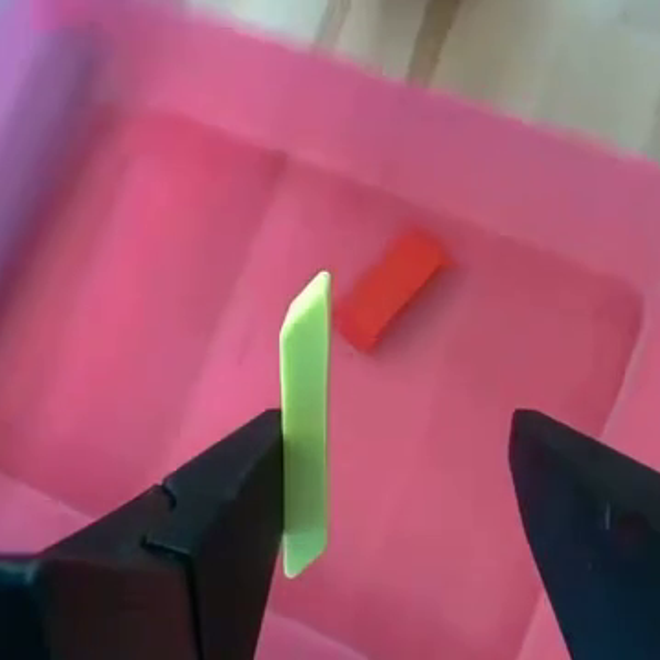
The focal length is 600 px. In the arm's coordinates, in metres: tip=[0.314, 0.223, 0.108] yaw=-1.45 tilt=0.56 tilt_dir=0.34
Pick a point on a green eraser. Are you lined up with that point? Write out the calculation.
Green eraser: pixel (304, 423)
Going straight down, the gripper lands at: (426, 447)
Gap right in the image ≈ -0.016 m
Gap up in the image ≈ 0.002 m
Image right, in the arm's axes = (cos(yaw), sin(yaw)) = (cos(-1.45), sin(-1.45)) = (0.121, -0.993)
Image up, in the arm's axes = (-sin(yaw), cos(yaw)) = (0.993, 0.121)
Move = gap right · image right + gap up · image up = -0.016 · (0.121, -0.993) + 0.002 · (0.993, 0.121) = (0.000, 0.016) m
Target = tip + move = (0.314, 0.223) + (0.000, 0.016) = (0.314, 0.239) m
Length of the move = √(0.000² + 0.016²) = 0.016 m
Lined up (within 0.02 m)? 0.016 < 0.02, so yes
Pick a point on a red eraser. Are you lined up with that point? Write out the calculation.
Red eraser: pixel (386, 291)
Going straight down, the gripper lands at: (426, 447)
Gap right in the image ≈ -0.013 m
Gap up in the image ≈ 0.059 m
Image right, in the arm's axes = (cos(yaw), sin(yaw)) = (cos(-1.45), sin(-1.45)) = (0.121, -0.993)
Image up, in the arm's axes = (-sin(yaw), cos(yaw)) = (0.993, 0.121)
Move = gap right · image right + gap up · image up = -0.013 · (0.121, -0.993) + 0.059 · (0.993, 0.121) = (0.057, 0.020) m
Target = tip + move = (0.314, 0.223) + (0.057, 0.020) = (0.371, 0.243) m
Length of the move = √(0.057² + 0.020²) = 0.060 m
Lined up (within 0.02 m)? 0.060 ≥ 0.02, so no
